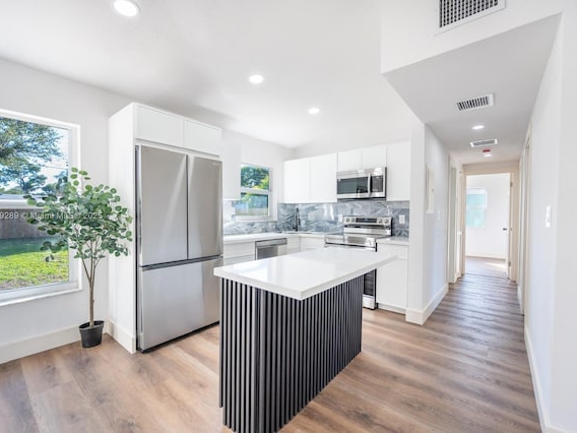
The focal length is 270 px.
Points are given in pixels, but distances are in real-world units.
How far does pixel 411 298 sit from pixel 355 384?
1536mm

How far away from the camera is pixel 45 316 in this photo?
2533 millimetres

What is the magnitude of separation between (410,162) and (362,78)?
1.16 meters

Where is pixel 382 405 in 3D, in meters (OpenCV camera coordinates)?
(0.64, 1.28, 1.79)

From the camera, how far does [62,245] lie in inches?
92.2

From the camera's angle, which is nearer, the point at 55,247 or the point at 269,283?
the point at 269,283

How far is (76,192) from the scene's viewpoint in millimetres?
2451

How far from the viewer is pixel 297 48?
2258 millimetres

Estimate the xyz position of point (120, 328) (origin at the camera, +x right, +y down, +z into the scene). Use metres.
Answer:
(-1.64, 1.10, 2.67)

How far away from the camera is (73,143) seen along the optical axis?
8.90 feet

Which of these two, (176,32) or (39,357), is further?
(39,357)

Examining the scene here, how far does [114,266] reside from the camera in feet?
9.20

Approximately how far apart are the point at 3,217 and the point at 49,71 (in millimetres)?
1350

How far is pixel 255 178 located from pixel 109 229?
2.47 m

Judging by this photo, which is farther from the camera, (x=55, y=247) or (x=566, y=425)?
(x=55, y=247)

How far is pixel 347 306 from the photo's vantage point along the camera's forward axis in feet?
7.44

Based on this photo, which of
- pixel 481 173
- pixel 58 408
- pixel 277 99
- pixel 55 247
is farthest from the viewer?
pixel 481 173

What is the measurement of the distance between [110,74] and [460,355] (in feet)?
13.7

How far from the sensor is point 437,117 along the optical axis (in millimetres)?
2753

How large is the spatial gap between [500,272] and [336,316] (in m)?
5.44

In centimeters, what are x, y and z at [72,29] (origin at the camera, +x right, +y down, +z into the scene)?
(-156, -135, 199)

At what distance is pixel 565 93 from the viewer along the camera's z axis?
51.9 inches

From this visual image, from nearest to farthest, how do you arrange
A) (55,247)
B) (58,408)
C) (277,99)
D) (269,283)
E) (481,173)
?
(269,283)
(58,408)
(55,247)
(277,99)
(481,173)
